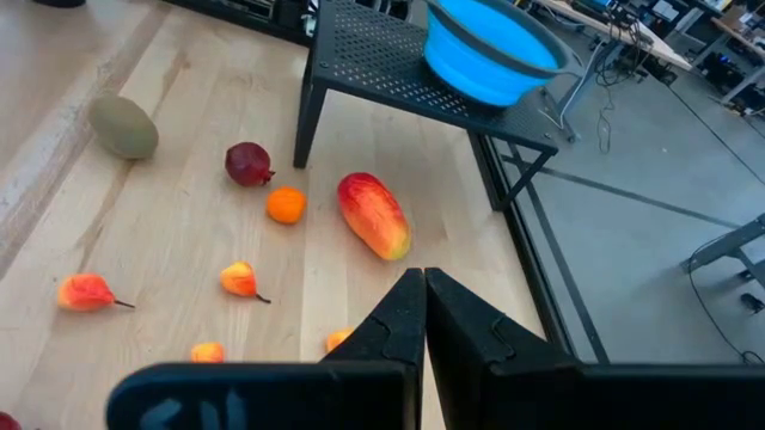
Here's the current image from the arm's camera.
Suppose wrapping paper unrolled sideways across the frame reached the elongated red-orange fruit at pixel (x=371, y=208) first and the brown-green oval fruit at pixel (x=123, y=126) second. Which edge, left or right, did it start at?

right

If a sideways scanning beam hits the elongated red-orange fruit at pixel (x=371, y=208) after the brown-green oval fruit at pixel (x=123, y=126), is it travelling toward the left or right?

right

